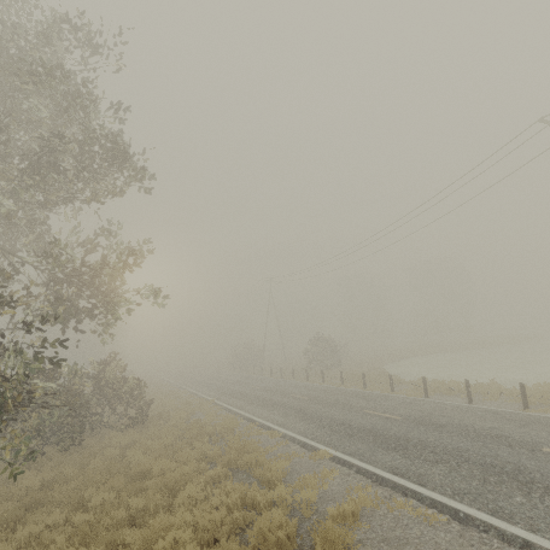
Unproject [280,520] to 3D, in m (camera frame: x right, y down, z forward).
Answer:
(0.11, 4.44, 6.87)

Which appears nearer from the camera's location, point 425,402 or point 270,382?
point 425,402

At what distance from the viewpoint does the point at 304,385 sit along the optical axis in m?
26.6

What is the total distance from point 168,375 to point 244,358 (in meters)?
11.5

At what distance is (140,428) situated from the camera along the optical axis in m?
18.7

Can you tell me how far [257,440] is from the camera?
14003 millimetres

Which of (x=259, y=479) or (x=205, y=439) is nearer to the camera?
(x=259, y=479)

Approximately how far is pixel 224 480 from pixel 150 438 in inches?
224

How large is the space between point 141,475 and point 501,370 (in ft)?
86.7

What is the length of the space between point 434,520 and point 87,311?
39.9 feet

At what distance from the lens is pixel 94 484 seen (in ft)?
33.2

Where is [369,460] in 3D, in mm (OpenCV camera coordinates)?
(2524, 4924, 10025)

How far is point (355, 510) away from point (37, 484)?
28.5 feet

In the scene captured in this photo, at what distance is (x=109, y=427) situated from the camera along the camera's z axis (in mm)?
19133

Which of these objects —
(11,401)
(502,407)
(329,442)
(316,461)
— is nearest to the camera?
(11,401)

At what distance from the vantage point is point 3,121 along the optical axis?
1040cm

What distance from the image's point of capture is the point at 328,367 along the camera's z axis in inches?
1372

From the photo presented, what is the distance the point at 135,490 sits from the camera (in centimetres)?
1025

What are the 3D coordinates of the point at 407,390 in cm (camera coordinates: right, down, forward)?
(738, 645, 2106)

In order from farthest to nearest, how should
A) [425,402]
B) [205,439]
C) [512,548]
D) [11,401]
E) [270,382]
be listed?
[270,382] > [425,402] > [205,439] > [11,401] > [512,548]

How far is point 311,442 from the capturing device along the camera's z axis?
40.8 feet

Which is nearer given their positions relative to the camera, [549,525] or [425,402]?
[549,525]
